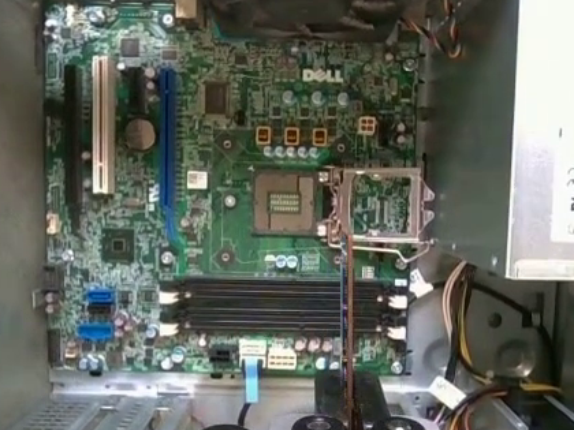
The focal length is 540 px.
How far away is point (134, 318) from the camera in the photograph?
0.369 metres

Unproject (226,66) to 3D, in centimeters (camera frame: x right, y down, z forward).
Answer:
(-3.9, -9.7, 36.0)

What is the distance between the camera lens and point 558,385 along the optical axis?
0.357 m

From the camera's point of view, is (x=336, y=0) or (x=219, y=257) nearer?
(x=336, y=0)

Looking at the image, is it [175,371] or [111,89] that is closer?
[111,89]

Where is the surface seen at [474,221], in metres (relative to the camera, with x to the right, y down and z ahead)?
(0.092, 0.003, 0.260)

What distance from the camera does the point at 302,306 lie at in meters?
0.360

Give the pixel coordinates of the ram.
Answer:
(346, 318)

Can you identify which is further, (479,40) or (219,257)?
(219,257)

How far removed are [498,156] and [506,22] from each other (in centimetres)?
5.6

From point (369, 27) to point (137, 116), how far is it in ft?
0.535

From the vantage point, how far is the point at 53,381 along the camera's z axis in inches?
14.91

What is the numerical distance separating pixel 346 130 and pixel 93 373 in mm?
244

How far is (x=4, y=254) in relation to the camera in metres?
0.322

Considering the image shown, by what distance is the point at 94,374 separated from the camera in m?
0.380

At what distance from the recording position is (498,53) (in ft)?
0.776

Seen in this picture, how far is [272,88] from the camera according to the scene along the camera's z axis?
0.360m

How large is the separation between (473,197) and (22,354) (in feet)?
0.940
